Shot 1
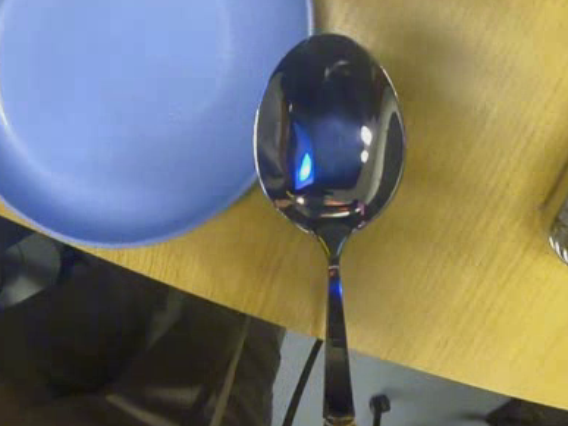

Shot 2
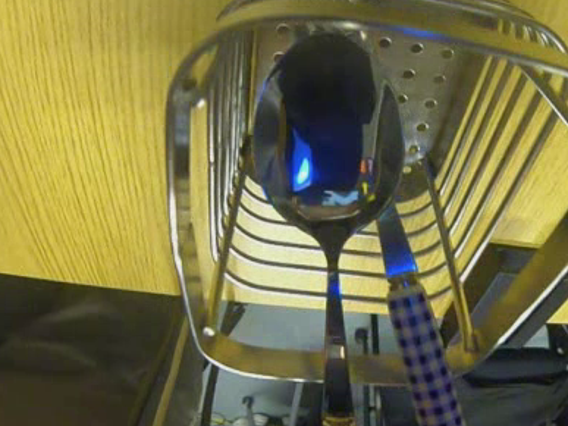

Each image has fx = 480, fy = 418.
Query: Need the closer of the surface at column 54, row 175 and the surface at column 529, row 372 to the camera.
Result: surface at column 54, row 175
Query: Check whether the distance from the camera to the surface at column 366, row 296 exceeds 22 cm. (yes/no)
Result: yes
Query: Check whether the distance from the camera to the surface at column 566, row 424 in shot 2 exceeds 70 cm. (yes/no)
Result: yes
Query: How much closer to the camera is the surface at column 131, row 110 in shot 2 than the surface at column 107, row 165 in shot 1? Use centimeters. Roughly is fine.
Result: 3
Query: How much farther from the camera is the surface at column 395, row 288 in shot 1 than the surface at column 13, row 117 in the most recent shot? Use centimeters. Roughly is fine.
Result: 5
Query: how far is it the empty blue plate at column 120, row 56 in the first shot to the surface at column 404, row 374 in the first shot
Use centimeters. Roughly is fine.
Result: 126
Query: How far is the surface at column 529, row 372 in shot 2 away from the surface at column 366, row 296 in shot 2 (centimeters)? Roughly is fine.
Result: 88
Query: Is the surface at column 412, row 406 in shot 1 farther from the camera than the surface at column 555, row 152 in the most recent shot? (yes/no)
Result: yes
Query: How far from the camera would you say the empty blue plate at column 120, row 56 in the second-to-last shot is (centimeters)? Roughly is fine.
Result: 23
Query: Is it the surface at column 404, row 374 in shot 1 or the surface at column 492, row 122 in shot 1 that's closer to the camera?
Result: surface at column 492, row 122 in shot 1
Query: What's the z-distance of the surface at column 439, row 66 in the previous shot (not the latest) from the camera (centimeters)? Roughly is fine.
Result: 21
